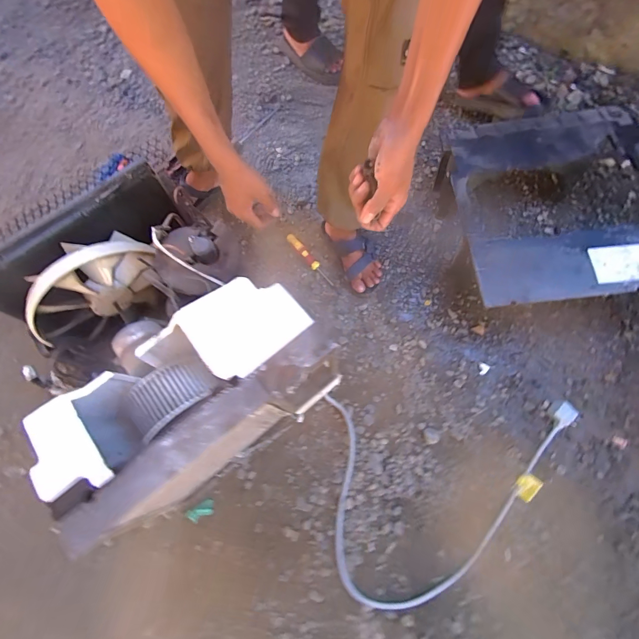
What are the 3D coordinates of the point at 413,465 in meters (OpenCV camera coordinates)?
(0.205, 0.319, 0.770)

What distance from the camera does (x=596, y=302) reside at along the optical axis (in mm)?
889

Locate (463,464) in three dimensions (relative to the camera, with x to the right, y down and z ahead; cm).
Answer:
(31.3, 31.4, 76.3)

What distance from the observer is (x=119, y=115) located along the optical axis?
3.737ft

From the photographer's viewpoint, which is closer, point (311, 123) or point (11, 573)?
point (11, 573)

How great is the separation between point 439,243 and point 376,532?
71.5cm

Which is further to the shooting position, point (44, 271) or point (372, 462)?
point (372, 462)

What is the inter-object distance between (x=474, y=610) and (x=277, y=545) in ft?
1.315

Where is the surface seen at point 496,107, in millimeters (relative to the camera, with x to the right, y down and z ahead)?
(496, -594, 987)

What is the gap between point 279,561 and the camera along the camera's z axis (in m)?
0.720

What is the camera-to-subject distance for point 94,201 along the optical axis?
66.0 centimetres

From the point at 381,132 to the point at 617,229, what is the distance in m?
0.657

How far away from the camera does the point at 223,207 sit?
3.329 feet

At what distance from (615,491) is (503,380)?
11.93 inches

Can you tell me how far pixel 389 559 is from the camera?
71.5 centimetres

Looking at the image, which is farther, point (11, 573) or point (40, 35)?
point (40, 35)

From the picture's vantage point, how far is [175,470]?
479 mm

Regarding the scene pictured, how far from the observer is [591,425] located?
0.788 meters

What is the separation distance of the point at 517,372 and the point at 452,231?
398 mm

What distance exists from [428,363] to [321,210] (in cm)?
43.8

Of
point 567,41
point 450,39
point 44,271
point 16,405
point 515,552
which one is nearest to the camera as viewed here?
point 450,39

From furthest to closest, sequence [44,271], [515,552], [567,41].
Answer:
[567,41] → [515,552] → [44,271]

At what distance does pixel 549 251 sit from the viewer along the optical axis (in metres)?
0.744
